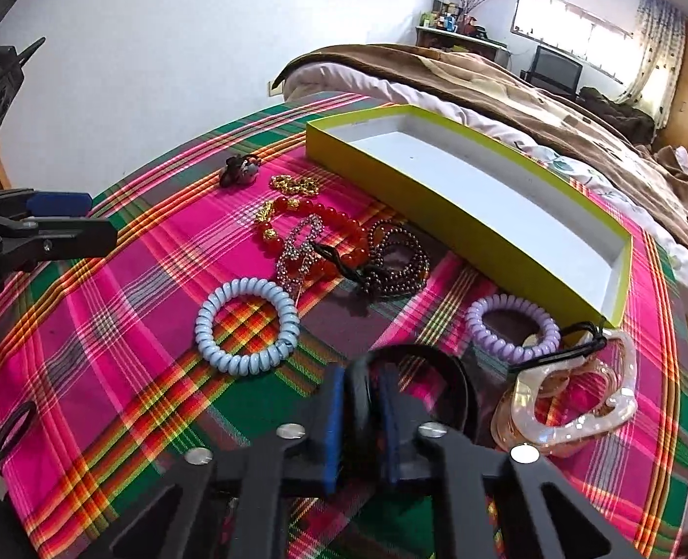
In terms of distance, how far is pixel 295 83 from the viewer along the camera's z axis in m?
0.761

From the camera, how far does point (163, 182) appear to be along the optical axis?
0.781 feet

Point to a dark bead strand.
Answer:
(399, 262)

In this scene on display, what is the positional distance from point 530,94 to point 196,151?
1.153m

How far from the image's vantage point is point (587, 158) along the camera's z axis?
52.7cm

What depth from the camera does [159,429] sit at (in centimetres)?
10.5

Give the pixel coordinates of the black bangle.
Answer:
[451,385]

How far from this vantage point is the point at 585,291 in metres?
0.169

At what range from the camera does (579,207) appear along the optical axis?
0.211 m

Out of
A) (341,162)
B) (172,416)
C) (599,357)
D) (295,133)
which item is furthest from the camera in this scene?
(295,133)

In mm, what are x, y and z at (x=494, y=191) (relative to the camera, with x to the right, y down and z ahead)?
(136, -82, 242)

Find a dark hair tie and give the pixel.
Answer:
(240, 169)

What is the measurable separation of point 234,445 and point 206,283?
0.303ft

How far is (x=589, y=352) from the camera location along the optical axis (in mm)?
87

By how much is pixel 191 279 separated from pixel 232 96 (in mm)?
1456

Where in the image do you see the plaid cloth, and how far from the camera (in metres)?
(115,360), 0.123 metres

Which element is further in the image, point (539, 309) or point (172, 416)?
point (539, 309)

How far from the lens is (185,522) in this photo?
0.041m

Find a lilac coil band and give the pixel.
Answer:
(512,328)

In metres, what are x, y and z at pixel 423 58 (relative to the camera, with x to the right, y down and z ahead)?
(0.244, -0.722, 0.760)

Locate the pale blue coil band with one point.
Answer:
[247, 328]

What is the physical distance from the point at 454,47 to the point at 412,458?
2.866 metres

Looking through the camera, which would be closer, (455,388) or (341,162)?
(455,388)
